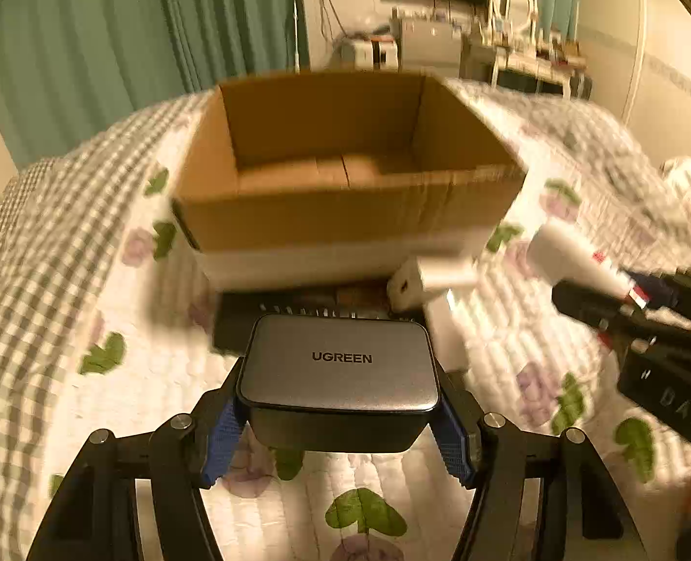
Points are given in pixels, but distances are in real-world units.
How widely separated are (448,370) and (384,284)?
0.083 metres

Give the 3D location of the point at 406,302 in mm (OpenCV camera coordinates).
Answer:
(43, 15, 208)

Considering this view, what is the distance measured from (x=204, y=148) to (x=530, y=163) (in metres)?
0.368

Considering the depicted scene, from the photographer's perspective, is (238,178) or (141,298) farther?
(238,178)

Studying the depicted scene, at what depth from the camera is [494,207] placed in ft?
0.590

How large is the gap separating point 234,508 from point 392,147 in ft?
1.247

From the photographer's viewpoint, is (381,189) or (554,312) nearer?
(381,189)

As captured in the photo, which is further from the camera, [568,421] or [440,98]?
[440,98]

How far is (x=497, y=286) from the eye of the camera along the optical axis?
9.23 inches

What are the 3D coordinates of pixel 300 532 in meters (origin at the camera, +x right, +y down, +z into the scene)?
(-0.025, 0.146, 0.127)

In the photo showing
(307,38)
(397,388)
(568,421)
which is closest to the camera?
(397,388)

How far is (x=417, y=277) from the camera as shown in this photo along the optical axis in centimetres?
19.5

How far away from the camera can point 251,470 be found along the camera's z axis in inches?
5.72

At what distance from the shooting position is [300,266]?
0.190 metres

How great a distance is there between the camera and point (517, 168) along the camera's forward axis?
16.7 cm

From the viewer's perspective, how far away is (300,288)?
0.213 meters

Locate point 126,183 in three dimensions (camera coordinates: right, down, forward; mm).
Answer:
(-251, -114, 265)

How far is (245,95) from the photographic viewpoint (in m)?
0.247

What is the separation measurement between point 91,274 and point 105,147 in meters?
0.224

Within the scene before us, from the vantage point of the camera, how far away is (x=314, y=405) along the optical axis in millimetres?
85

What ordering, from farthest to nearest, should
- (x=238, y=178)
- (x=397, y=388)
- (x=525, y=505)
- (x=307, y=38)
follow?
(x=307, y=38), (x=238, y=178), (x=525, y=505), (x=397, y=388)

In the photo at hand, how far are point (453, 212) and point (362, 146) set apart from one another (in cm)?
19.8

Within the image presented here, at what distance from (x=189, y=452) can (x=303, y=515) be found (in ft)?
0.392
